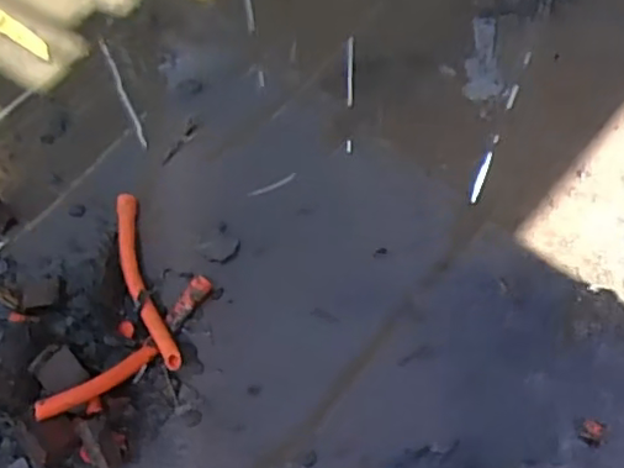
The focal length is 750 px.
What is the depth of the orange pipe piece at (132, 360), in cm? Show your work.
Edges: (39, 421), (212, 284)
True size ≈ 26.8 cm
Size in pixels = √((212 - 39)² + (421 - 284)²) = 221 px
Distance = focal length × true size / size in pixels = 750 × 26.8 / 221 = 91.0 cm
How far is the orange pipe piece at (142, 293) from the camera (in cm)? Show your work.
Edges: (118, 195), (168, 370)
True size ≈ 22.6 cm
Size in pixels = √((168 - 118)² + (370 - 195)²) = 182 px
Distance = focal length × true size / size in pixels = 750 × 22.6 / 182 = 93.1 cm
